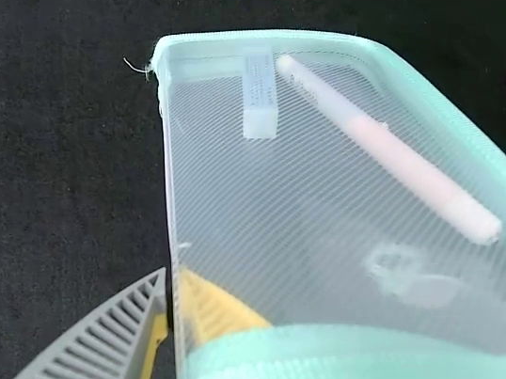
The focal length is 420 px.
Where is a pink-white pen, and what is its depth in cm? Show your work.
Position in the image: (393, 153)
Edge pixels: (278, 58), (497, 240)
Apparent size = √((497 - 278)² + (240 - 58)²) = 285 px
True size ≈ 13.4 cm
Depth = focal length × true size / apparent size = 420 × 13.4 / 285 = 19.7 cm
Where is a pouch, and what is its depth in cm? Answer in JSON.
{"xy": [318, 201], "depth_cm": 20.3}
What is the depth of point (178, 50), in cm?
22.8
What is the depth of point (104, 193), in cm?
26.3
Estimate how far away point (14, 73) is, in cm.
25.8
